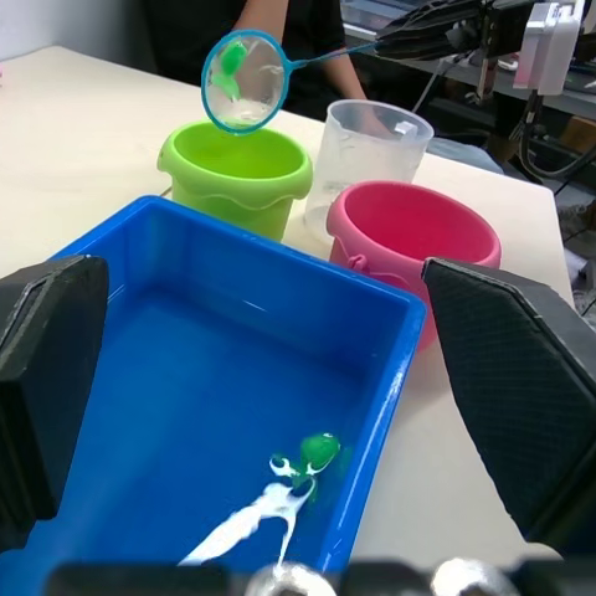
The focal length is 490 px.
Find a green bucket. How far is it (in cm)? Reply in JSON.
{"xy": [245, 180], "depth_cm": 33.7}
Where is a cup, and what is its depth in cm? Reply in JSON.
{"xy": [374, 142], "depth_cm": 40.9}
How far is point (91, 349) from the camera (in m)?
0.086
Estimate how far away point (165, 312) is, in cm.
34.3
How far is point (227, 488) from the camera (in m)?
0.243
